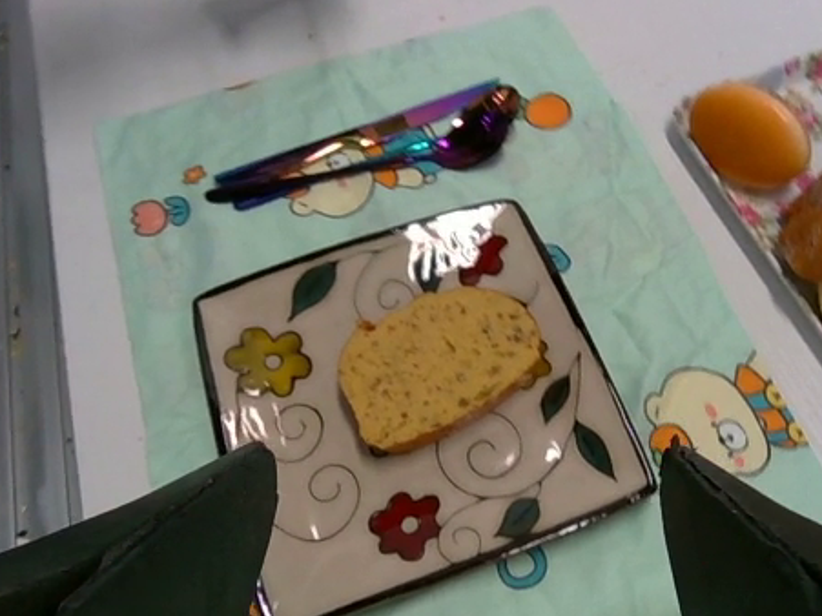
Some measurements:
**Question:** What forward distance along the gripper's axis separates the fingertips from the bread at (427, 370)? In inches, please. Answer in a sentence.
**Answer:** The approach-axis offset between the TCP and the bread at (427, 370) is 6.6 inches.

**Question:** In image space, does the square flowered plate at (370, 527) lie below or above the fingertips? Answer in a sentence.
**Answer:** In the 2D image, the square flowered plate at (370, 527) is below the fingertips.

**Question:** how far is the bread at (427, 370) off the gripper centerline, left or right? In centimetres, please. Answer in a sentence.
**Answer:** Centering the tool tip on the bread at (427, 370) calls for a sideways translation of 3.3 centimetres left.

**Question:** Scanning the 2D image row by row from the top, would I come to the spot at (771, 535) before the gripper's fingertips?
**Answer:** No.

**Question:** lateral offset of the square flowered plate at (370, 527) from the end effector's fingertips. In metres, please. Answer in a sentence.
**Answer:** The horizontal offset in the image from the tool tip to the square flowered plate at (370, 527) is 0.061 metres left.

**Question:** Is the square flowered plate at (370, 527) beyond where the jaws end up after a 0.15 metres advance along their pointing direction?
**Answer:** no

